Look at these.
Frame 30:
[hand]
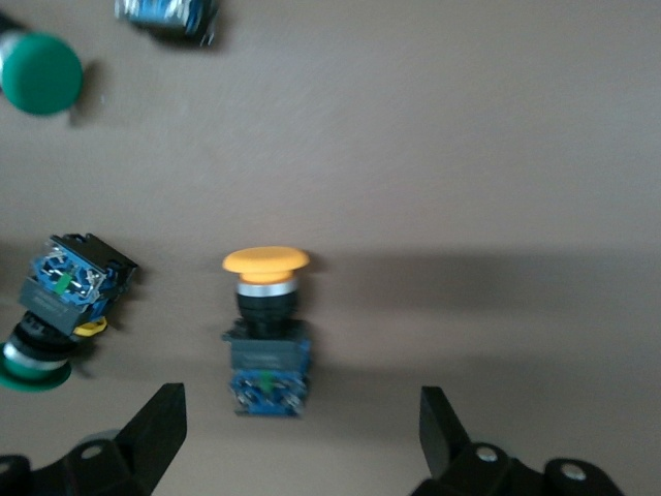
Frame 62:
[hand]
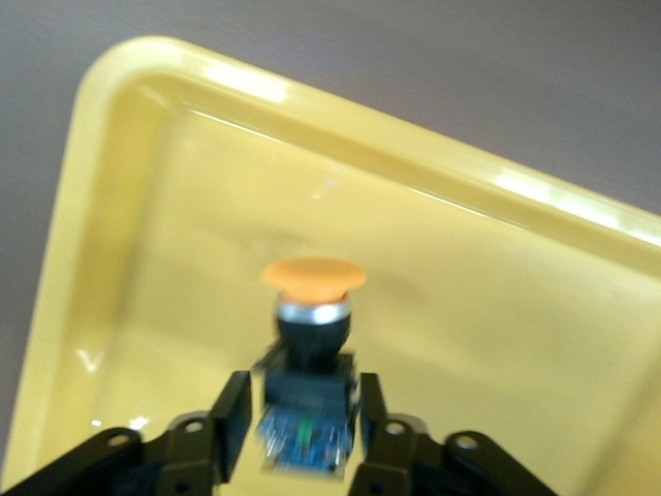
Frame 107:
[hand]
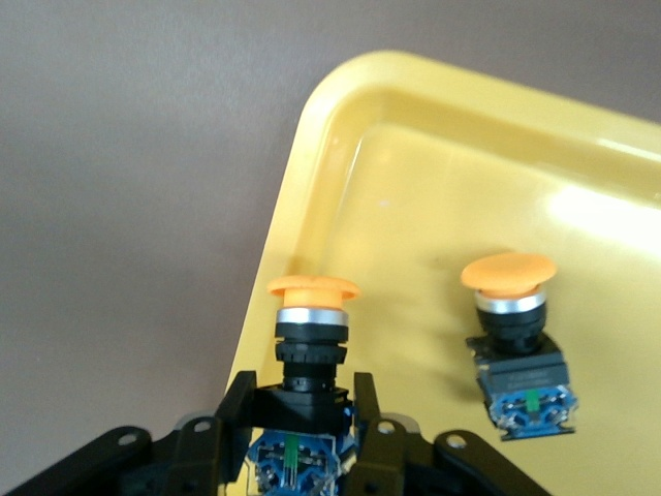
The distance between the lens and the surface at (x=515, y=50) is 17.9 centimetres.
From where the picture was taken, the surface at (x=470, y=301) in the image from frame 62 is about 20.7 centimetres away.
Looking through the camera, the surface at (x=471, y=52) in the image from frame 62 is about 18.1 centimetres away.
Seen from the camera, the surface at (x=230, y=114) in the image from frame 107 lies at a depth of 20.1 centimetres.
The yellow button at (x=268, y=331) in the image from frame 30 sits 19.1 centimetres from the camera.
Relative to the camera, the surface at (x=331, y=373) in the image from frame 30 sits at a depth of 21.9 centimetres.
